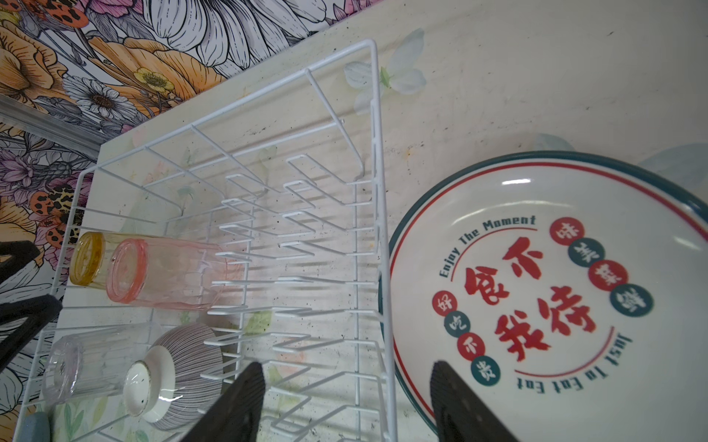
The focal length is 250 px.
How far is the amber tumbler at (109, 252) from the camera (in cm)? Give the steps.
True span ≈ 6.5 cm
Edges: (104, 289), (112, 233)
Apparent span = √((112 - 104)² + (289 - 233)²) = 57 px
Distance = focal length · true span / apparent span = 250 · 6.5 / 57 = 28.5 cm
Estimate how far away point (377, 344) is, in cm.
21.6
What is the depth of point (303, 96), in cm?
35.6
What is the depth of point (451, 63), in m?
0.27
